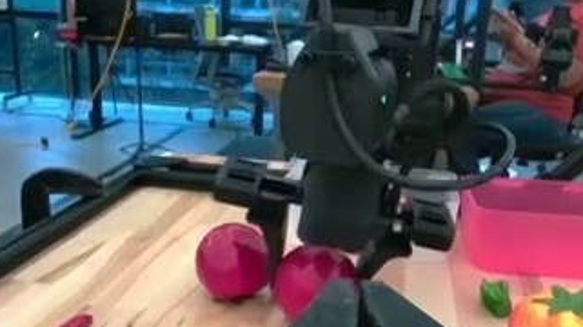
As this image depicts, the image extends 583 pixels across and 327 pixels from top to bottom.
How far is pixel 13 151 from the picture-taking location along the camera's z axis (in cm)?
414.4

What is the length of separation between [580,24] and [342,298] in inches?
92.32

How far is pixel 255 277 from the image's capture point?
0.489 meters

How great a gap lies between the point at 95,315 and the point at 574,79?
6.812 feet

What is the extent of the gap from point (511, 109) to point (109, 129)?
10.296 feet

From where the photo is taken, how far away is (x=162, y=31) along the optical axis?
12.887 feet

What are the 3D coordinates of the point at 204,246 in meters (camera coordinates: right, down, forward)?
(-0.074, 0.070, 0.497)

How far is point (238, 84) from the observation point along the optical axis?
4.284 metres

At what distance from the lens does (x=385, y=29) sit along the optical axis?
367 millimetres

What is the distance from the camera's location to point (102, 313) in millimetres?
473

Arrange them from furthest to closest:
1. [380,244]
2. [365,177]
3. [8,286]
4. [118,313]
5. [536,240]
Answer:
[536,240] > [8,286] > [118,313] > [380,244] > [365,177]

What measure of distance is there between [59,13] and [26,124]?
3.574ft

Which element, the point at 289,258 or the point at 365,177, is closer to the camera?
the point at 365,177

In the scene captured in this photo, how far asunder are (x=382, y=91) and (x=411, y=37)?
62 mm

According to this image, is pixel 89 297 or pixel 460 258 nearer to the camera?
pixel 89 297

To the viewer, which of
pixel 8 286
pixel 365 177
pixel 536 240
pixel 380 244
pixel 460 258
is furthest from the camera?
pixel 460 258

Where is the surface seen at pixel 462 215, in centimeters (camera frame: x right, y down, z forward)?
(18.4, 5.6, 63.1)

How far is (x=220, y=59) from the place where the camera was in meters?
4.243

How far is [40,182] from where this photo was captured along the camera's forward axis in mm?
698

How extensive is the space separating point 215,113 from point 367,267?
3972mm

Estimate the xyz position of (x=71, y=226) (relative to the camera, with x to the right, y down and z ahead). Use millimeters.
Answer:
(-240, 69, 642)

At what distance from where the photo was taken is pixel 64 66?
4.497m
